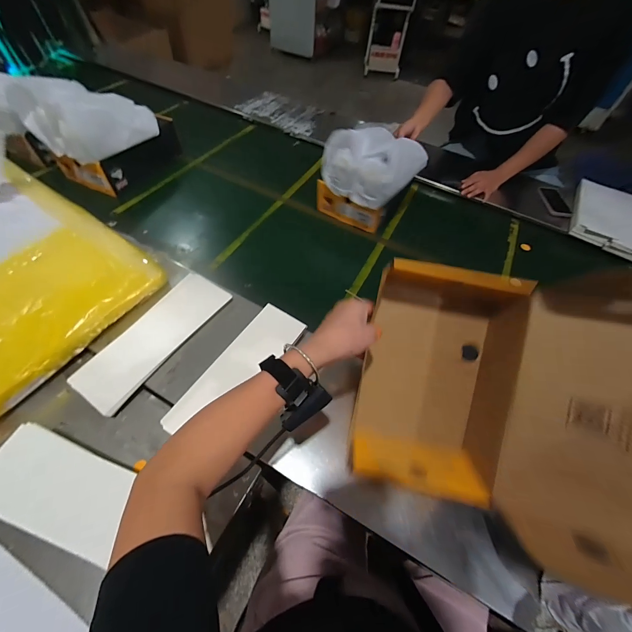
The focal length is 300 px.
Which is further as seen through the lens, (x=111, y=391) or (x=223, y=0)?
(x=223, y=0)

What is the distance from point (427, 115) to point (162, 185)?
905mm

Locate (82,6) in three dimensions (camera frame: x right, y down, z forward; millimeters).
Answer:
(-1191, -1574, 1515)

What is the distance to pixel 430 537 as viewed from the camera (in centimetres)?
47.8

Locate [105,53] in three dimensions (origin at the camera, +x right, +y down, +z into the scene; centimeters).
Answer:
(-117.9, -147.3, 166.8)

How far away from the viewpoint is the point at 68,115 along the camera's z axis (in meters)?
0.752

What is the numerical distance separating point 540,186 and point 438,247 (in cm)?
48.5

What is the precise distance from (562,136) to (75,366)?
1.488 metres

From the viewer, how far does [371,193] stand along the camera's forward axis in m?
0.791

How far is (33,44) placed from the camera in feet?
4.668

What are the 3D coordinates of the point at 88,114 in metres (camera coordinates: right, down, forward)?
(-0.607, -0.536, 0.793)

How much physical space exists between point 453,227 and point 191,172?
941 mm

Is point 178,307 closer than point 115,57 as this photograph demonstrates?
Yes

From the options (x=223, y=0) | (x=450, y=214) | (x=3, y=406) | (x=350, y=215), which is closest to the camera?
(x=3, y=406)

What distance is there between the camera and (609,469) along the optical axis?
14.56 inches

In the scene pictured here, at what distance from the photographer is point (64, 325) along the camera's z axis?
567mm

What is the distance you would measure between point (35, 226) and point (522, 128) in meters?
1.531

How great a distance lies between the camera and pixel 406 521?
1.603 feet

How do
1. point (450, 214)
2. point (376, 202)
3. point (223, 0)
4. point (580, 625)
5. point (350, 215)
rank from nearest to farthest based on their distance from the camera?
point (580, 625), point (376, 202), point (350, 215), point (450, 214), point (223, 0)

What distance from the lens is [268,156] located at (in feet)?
3.761

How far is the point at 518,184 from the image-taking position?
1.221 m

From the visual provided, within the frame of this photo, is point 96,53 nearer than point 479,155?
No

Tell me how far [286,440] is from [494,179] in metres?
1.112
